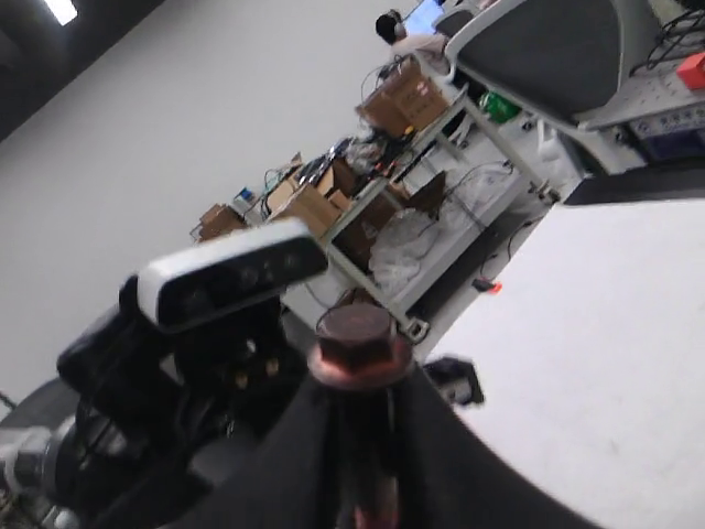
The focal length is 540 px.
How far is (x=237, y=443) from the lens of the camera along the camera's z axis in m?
0.235

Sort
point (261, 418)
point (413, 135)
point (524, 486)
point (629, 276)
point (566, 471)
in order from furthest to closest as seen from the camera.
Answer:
point (413, 135)
point (629, 276)
point (566, 471)
point (261, 418)
point (524, 486)

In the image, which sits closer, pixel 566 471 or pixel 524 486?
pixel 524 486

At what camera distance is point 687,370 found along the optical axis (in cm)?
43.3

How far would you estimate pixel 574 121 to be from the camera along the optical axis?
1194mm

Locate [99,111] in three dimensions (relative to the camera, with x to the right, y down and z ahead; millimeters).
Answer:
(-1626, -826, 3476)

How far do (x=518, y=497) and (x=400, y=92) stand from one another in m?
2.678

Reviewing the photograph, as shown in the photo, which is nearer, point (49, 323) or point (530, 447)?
point (530, 447)

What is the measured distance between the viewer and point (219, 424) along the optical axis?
9.37 inches

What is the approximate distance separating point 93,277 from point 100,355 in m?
3.598

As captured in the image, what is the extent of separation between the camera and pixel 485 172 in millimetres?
3020

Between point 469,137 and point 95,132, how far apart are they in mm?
2375

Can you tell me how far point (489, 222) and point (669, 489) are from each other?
8.164 ft

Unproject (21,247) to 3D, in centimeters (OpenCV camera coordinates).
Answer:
(-209.3, 3.8, 342.6)

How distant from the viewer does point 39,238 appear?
11.276 feet

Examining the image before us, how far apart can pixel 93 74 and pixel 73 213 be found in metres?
0.893

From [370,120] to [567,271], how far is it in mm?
2301

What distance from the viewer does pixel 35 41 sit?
11.097ft

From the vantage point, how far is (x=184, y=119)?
3.522m

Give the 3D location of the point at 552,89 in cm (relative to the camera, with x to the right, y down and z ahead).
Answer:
(42.4, -32.5, 116.7)

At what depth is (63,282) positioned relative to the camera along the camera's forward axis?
3451mm

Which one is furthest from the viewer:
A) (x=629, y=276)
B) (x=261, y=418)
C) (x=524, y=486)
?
(x=629, y=276)
